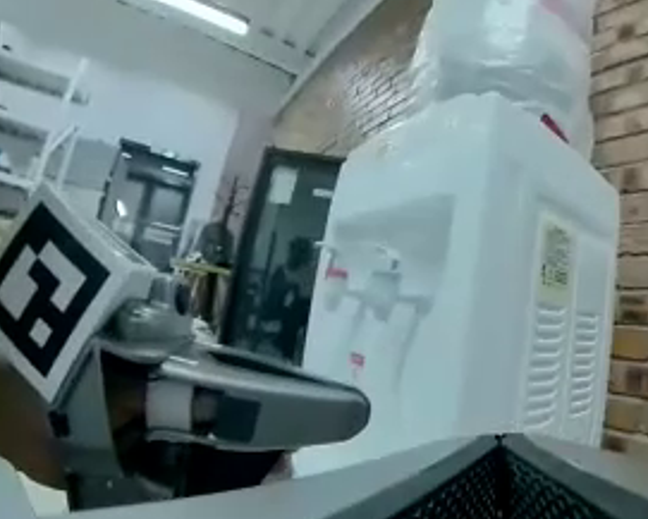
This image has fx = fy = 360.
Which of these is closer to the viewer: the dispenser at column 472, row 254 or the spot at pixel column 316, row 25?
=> The dispenser at column 472, row 254.
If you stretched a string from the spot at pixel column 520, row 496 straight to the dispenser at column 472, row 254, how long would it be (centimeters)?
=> 19.6 cm.
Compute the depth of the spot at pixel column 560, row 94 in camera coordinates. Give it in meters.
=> 0.349 m.
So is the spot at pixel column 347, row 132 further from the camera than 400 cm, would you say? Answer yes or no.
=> No.
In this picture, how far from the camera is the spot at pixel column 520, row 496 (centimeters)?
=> 7.8 cm.
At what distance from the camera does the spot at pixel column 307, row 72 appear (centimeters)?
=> 329.3 cm.
